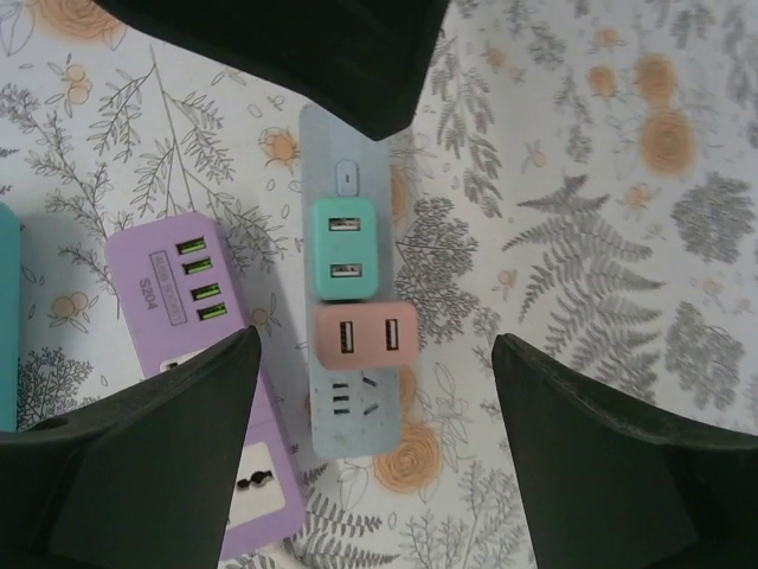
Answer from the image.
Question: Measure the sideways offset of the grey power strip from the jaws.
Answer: 0.4 inches left

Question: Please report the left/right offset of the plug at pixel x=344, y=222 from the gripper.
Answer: 0.5 inches left

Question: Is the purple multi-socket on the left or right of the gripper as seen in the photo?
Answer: Left

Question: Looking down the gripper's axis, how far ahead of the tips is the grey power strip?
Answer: Approx. 0.6 inches

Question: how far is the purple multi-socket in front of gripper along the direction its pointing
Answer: Approx. 2.2 inches

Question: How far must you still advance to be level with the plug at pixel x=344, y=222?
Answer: Approx. 2.1 inches

